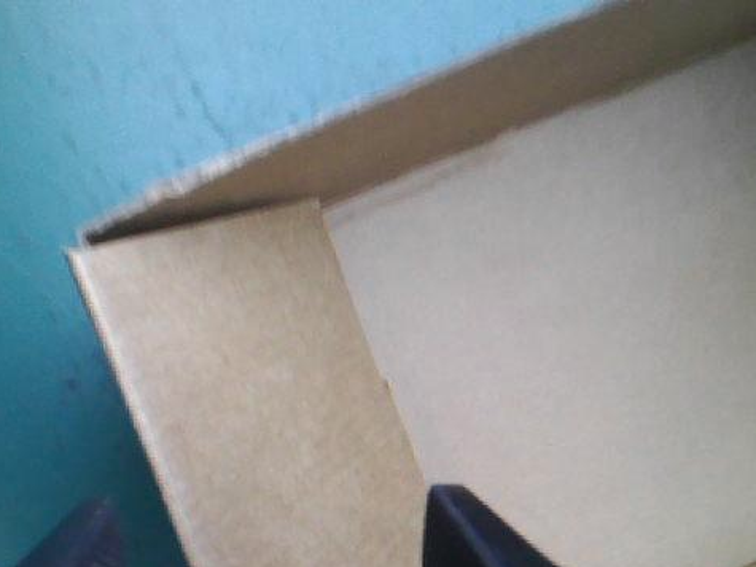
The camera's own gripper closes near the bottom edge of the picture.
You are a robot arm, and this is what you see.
Q1. Estimate the left/right move needed to align the gripper with the box @ (500, 279). A rough figure will do.
A1. right by 9 cm

Q2. Teleop check — nudging the hand 41 cm forward, would it still be short of the box @ (500, 279)? Reply YES or NO.
A2. NO

